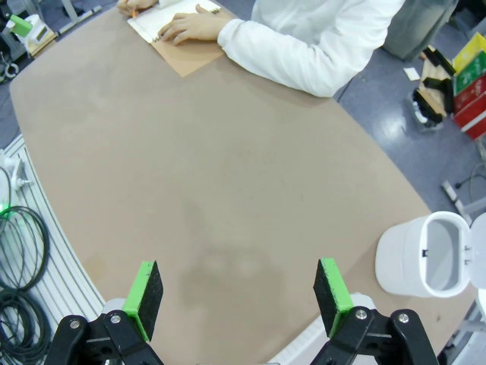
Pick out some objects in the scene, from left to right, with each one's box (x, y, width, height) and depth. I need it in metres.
- white paper: [128, 0, 92, 43]; 0.578 m
- brown paper folder: [150, 40, 74, 38]; 0.556 m
- white trash bin: [375, 211, 111, 86]; 0.415 m
- white paper: [403, 68, 18, 13]; 1.782 m

